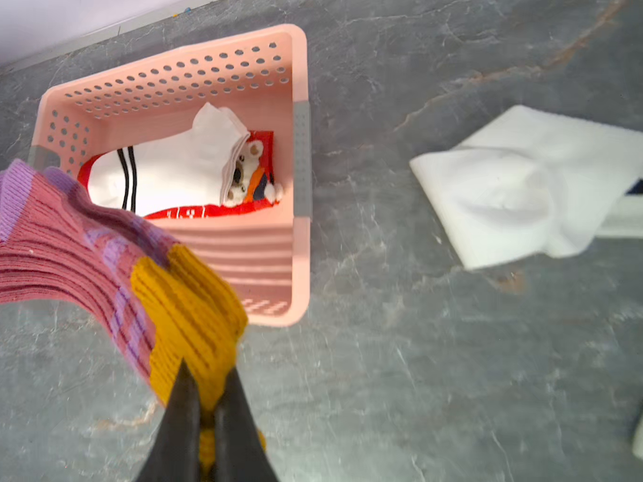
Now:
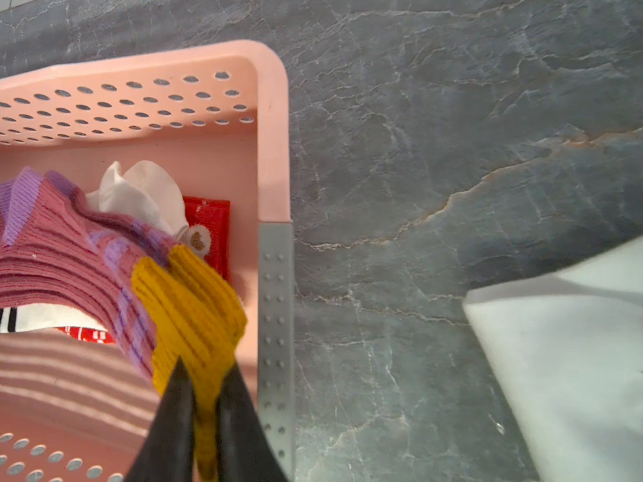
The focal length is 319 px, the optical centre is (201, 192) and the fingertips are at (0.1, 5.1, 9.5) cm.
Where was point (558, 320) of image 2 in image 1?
[458, 160]
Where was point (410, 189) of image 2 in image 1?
[384, 114]
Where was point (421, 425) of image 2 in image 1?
[393, 246]
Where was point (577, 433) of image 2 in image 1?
[468, 212]
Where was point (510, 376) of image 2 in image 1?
[435, 196]
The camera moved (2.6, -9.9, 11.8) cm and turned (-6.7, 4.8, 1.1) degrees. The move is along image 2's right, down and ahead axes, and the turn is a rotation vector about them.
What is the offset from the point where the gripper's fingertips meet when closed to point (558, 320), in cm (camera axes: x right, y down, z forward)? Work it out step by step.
In image 1: (458, 160)
Lens distortion: small
Corrected for the turn = (458, 160) rotated by (6.7, -4.8, -1.1) degrees = (420, 120)
Parallax in y = 120 − 320 = -200 px
Pixels from centre = 120 − 192 = -72 px
Depth = (focal length × move down − pixels from centre × move ahead) / parallax = (319 × (-9.9) − (-72) × 11.8) / (-200) = (-3158.1 − (-849.6)) / (-200) = -2308.5 / (-200) = 11.5 cm
Right of the camera ≈ 12.9 cm
Down from the camera ≈ 4.4 cm
Offset = (right, down, depth) − fingertips = (12.9, 4.4, 11.5) − (0.1, 5.1, 9.5) = (12.8, -0.7, 2.0) cm
Would closing now pinch that exact spot? no
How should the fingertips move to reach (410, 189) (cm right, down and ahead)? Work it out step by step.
In image 1: (384, 114)
Lens distortion: small, but non-square pixels can throw off triangulation
Estimated depth ≈ 16.9 cm
Right of the camera = (x − centre x) × depth / focal length = (410 − 201) × 16.9 / 319 = 11.1 cm
Down from the camera = (y − centre y) × depth / focal length = (189 − 192) × 16.9 / 319 = -0.2 cm
Offset = (right, down, depth) − fingertips = (11.1, -0.2, 16.9) − (0.1, 5.1, 9.5) = (11.0, -5.3, 7.4) cm
Would closing now pinch that exact spot? no
